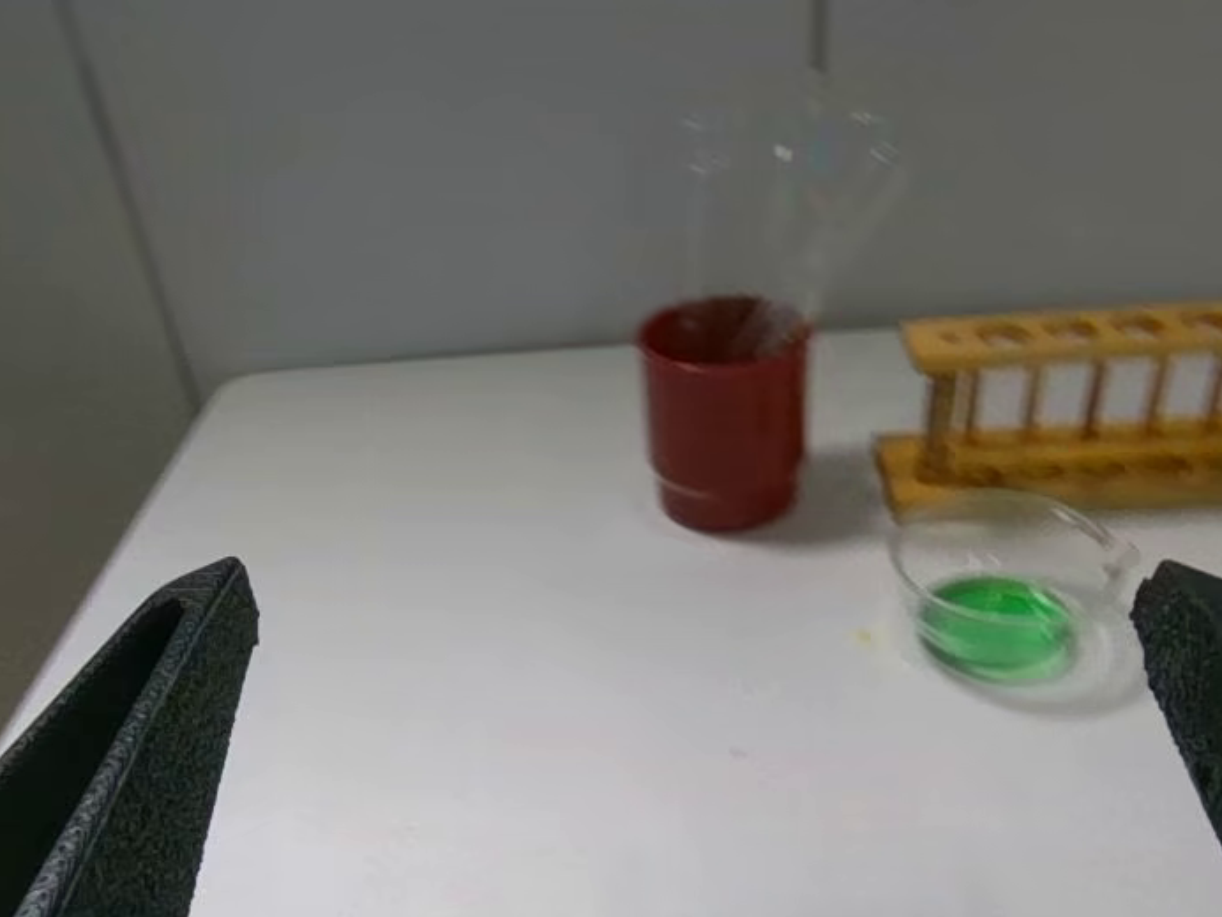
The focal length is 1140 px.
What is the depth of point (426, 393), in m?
0.684
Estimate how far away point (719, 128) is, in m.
0.651
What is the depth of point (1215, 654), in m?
0.110
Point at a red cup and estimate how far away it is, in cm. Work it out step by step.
Position in the image: (723, 391)
Edge pixels: (723, 297), (723, 530)
Span in the image = 530 - 297 = 233 px
Actual span: about 11.1 cm
Depth = focal length * actual span / span in the image = 1140 * 11.1 / 233 = 54.3 cm
